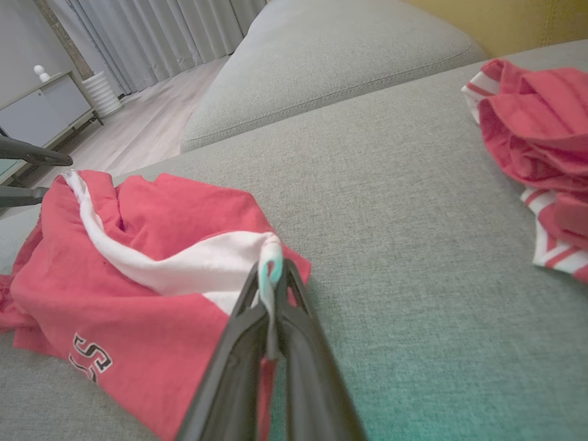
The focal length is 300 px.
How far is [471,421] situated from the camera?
99 millimetres

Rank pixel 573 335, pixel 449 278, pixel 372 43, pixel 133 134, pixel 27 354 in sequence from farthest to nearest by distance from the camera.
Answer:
pixel 133 134
pixel 372 43
pixel 27 354
pixel 449 278
pixel 573 335

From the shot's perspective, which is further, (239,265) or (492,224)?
(492,224)

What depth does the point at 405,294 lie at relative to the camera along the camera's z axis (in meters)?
0.138

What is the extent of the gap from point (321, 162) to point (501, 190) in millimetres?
118

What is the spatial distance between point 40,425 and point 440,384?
195 mm

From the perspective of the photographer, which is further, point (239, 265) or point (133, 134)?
point (133, 134)

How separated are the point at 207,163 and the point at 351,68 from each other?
0.322 m

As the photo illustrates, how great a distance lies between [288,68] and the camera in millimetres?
576

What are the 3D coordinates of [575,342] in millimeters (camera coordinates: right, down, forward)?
(101, 43, 108)

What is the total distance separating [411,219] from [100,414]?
0.190 m

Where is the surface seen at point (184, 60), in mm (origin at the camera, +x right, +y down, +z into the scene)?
(-1214, -1756, 3355)

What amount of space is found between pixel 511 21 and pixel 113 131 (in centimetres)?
262.5

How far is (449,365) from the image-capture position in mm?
113

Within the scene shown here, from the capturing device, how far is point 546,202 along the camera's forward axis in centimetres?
14.2

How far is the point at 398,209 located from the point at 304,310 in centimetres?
11.6

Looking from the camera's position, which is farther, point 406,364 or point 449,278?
point 449,278

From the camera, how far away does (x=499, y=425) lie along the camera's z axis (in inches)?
3.81

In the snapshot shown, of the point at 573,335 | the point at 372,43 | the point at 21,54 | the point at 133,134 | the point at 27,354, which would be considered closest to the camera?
the point at 573,335

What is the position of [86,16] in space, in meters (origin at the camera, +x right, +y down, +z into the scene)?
(-2.152, -2.127, 3.043)

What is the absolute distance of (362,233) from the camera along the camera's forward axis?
0.565 ft

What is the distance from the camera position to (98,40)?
317.8cm

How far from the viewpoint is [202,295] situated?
0.115 metres
